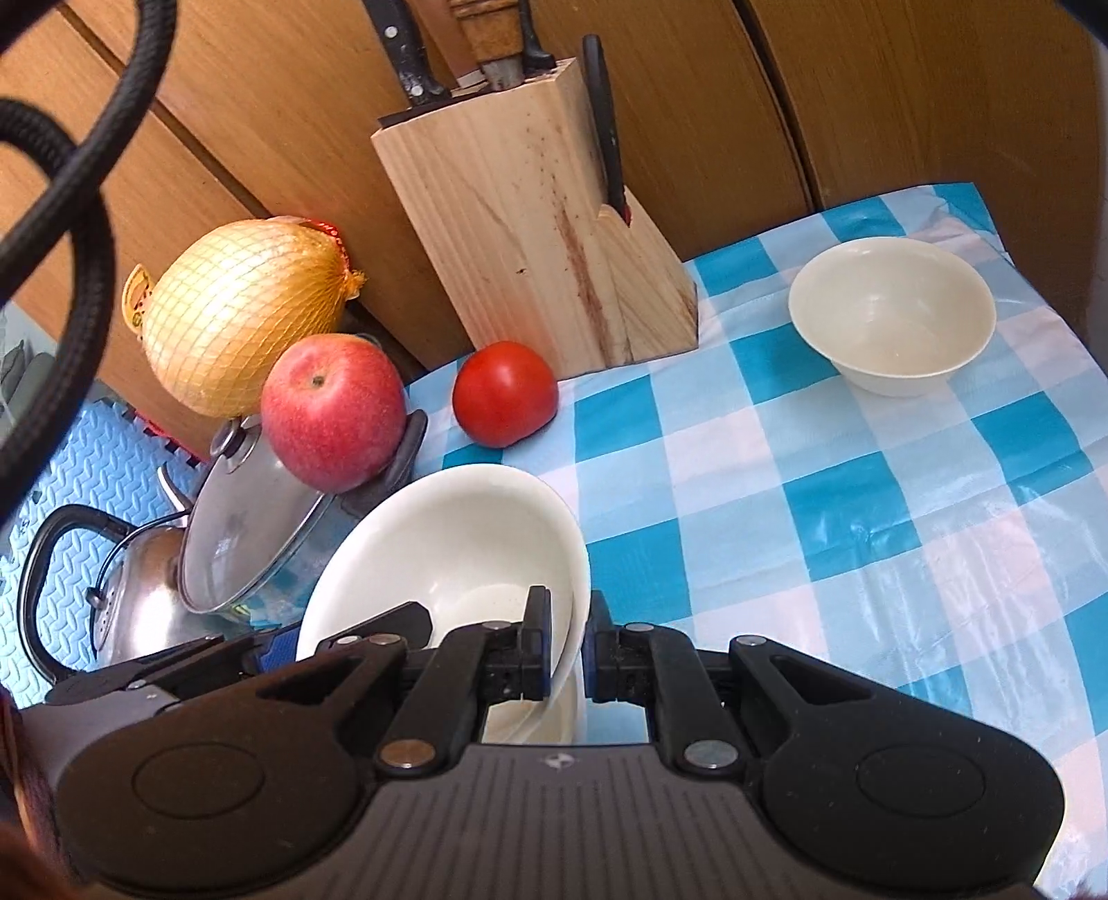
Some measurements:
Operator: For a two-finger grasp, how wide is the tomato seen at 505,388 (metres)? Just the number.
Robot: 0.070
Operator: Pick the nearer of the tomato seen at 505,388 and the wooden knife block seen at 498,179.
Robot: wooden knife block
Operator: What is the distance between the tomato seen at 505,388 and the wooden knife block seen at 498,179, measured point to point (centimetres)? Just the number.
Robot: 13.1
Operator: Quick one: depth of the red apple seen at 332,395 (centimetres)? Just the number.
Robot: 24.4
